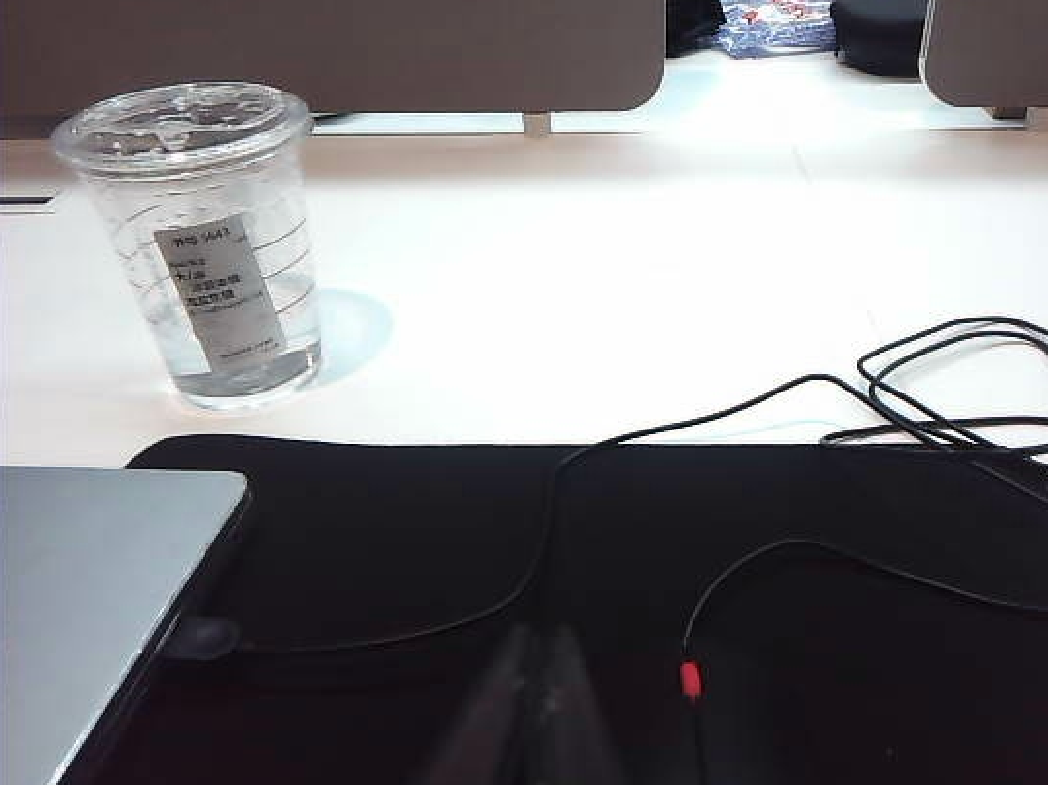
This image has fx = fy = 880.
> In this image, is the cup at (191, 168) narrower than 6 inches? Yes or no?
yes
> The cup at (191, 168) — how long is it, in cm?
Around 13.6 centimeters long.
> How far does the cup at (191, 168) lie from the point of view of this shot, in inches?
About 12.9 inches from the camera.
